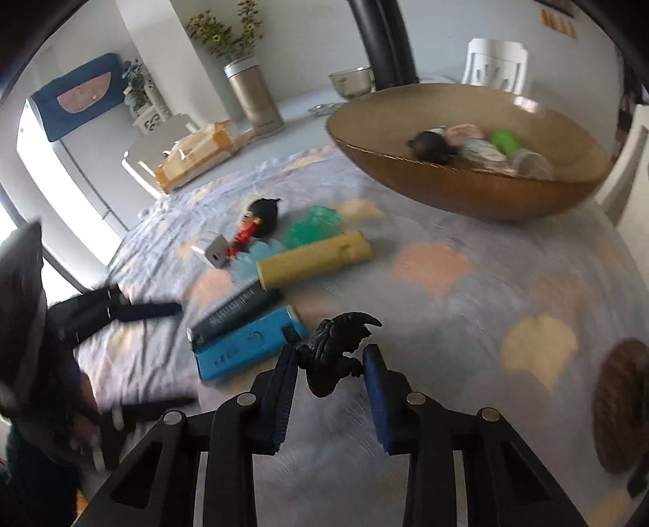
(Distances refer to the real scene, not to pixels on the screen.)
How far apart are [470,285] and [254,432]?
0.142 metres

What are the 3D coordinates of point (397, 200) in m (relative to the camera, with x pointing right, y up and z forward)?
(0.062, 0.077, 0.205)

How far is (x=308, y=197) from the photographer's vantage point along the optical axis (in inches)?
9.74

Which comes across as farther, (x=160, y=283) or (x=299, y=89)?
(x=299, y=89)

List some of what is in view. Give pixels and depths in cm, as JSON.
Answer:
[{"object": "small black figurine", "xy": [335, 352], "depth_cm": 11.2}, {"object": "blue lighter", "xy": [247, 345], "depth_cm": 14.8}, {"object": "brown bowl", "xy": [467, 194], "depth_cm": 11.3}]

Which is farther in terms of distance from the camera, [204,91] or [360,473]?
[204,91]

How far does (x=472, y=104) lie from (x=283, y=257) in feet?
1.006

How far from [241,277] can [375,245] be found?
0.112 metres

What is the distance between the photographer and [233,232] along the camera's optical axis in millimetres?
253

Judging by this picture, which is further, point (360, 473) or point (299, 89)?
point (299, 89)

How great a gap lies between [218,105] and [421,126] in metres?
0.818

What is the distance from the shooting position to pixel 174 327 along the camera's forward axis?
19.8cm

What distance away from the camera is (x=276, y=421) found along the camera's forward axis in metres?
0.073

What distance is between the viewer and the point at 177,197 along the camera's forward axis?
0.408m

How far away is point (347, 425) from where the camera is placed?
11.6 cm

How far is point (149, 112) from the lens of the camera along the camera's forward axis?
66.3 centimetres

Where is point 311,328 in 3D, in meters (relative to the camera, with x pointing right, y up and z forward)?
(-0.010, -0.026, 0.157)

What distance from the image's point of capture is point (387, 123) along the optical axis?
0.239m
